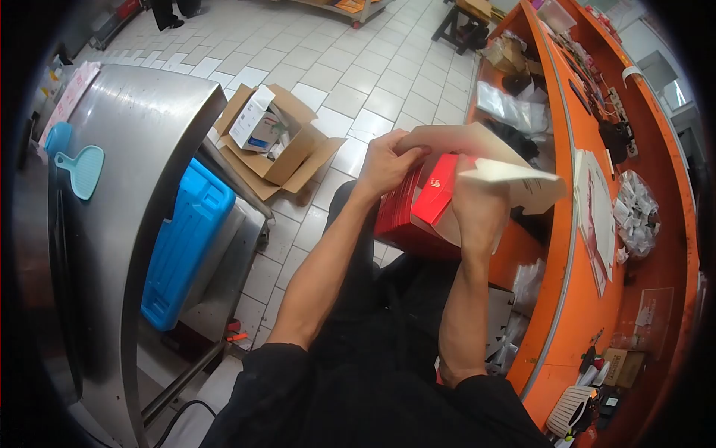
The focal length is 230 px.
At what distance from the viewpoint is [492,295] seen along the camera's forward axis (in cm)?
89.3

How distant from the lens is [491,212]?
248 mm

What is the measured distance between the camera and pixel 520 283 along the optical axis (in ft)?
3.058

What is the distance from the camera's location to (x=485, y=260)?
0.259 meters

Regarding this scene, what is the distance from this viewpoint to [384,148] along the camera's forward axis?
13.25 inches

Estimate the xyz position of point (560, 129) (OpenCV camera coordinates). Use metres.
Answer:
(0.577, -0.263, 0.445)

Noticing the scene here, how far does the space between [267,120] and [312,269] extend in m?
0.706

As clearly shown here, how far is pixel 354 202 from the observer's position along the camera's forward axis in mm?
337

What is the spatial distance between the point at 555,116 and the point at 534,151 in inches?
34.10

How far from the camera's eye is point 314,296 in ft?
1.022

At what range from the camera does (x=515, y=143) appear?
1122 millimetres

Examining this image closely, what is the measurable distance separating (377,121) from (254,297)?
1084mm

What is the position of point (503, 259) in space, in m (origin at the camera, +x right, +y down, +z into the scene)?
(0.644, 0.185, 0.908)

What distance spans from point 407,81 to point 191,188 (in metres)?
1.346

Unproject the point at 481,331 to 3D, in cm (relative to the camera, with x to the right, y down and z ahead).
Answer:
(16.8, 15.9, 26.8)

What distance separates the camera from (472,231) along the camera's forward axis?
25.3 centimetres
